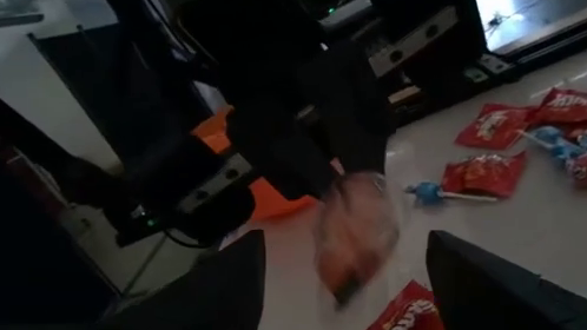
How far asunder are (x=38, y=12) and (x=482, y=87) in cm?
396.2

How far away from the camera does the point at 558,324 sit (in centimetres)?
5.5

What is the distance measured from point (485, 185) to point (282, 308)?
8.44 inches

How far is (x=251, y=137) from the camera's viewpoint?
0.170 metres

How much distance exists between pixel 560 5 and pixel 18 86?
4509mm

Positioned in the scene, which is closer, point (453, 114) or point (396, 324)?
point (396, 324)

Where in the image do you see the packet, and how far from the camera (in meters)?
(354, 243), 0.128 meters

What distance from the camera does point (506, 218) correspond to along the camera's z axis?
302 mm

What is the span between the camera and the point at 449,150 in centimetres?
44.2

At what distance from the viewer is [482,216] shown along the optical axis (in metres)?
0.318

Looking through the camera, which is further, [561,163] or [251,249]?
[561,163]

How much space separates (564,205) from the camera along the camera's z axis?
0.284 metres

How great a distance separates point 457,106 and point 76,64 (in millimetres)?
2565

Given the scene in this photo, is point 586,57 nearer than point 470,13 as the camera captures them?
No

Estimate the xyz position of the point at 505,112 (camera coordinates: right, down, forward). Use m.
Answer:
(0.245, -0.061, 0.433)

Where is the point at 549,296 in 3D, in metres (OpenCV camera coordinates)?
(0.045, 0.023, 0.064)

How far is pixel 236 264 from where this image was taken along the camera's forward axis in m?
0.081

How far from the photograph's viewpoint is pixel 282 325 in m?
0.323
